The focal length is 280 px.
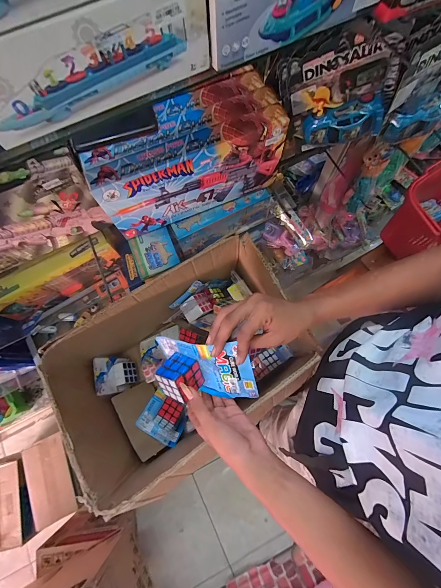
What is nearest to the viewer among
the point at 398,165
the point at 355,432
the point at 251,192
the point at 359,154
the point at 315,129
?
the point at 355,432

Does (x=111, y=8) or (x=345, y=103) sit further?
(x=345, y=103)

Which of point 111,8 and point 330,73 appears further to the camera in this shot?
point 330,73

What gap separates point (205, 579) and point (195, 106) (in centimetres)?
169.5

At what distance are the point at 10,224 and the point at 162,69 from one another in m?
0.479

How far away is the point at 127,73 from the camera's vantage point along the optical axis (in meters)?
0.273

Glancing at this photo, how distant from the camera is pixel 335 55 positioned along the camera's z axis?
492mm

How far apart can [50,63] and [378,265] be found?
0.895 m

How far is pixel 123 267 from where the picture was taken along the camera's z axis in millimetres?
902

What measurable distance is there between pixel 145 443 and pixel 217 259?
0.474 m

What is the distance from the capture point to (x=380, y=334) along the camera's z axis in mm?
387

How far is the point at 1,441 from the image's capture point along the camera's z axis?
1.331 meters

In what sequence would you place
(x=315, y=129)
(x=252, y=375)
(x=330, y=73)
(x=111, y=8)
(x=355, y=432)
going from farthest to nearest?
1. (x=315, y=129)
2. (x=330, y=73)
3. (x=252, y=375)
4. (x=355, y=432)
5. (x=111, y=8)

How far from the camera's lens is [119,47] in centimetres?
25.0

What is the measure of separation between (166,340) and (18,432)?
1395 mm

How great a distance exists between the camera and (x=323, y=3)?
11.44 inches

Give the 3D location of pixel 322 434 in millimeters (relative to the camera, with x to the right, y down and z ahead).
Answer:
(160, 220, 436)

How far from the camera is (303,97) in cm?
55.7

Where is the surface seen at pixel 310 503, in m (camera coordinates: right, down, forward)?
(0.116, 0.271, 0.359)

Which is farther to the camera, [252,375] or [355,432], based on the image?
[252,375]

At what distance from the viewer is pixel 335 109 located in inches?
22.60

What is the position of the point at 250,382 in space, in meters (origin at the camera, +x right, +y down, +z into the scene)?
(0.047, 0.140, 0.442)

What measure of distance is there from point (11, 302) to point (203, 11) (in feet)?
2.657
